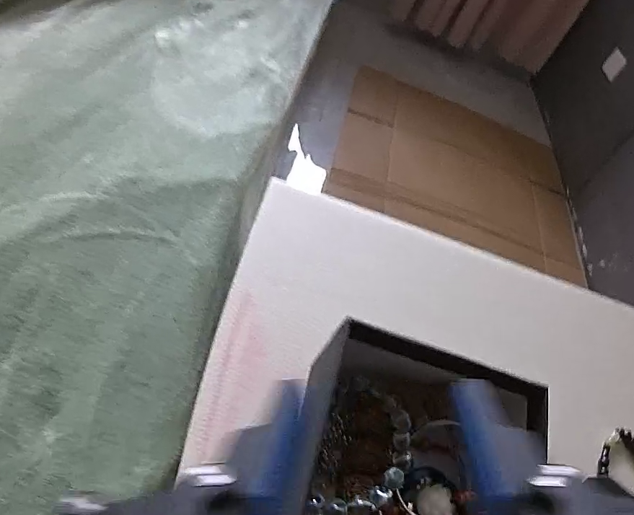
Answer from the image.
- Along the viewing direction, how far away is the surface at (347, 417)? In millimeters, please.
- 187 mm.
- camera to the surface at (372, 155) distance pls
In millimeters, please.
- 1009 mm.
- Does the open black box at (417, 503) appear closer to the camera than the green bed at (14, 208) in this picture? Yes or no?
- Yes.
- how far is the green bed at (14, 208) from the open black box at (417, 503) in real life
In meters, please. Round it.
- 0.27 m.
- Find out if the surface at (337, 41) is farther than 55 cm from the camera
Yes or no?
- Yes.
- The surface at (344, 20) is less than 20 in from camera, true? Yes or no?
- No.
